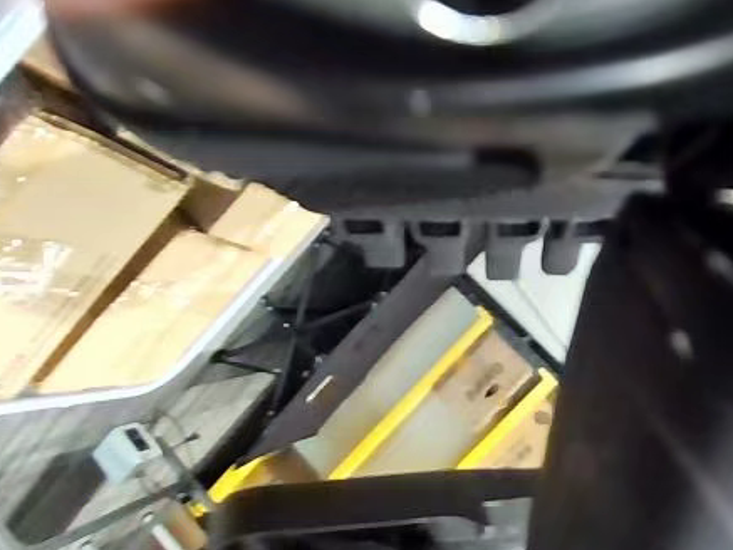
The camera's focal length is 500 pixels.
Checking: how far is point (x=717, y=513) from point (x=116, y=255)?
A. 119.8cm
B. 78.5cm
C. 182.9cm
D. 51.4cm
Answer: D
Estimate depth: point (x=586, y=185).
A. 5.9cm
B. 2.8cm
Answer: A
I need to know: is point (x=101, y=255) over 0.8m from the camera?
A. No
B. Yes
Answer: A
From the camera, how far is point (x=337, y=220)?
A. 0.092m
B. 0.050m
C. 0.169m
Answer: A
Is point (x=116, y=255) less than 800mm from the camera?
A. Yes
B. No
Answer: A
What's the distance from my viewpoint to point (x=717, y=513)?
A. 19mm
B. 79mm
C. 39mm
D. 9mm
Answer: C
